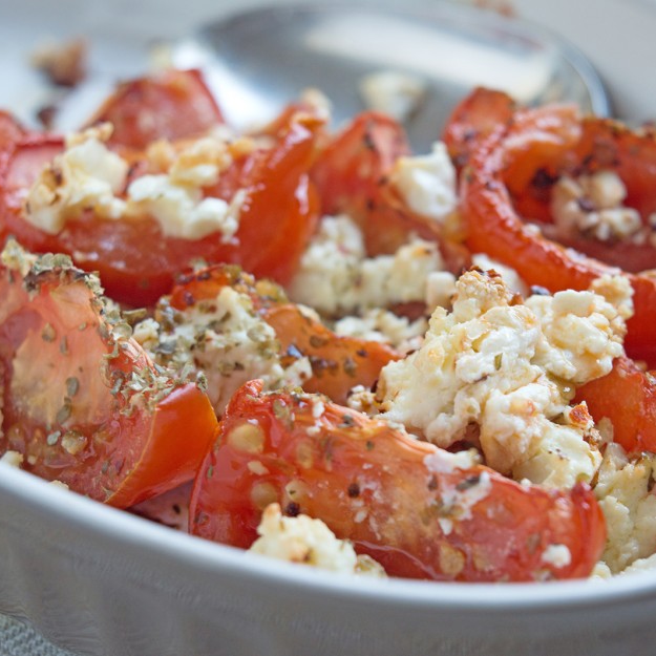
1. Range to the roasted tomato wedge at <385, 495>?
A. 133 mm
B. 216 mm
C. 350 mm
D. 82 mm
B
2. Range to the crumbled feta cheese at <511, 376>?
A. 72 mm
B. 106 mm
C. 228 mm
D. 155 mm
C
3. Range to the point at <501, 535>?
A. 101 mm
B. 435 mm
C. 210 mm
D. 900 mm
C
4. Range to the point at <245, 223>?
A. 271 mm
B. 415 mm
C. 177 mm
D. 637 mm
A
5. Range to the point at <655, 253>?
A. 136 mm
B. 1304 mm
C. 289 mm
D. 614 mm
C
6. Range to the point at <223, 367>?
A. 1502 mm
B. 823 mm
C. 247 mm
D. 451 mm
C
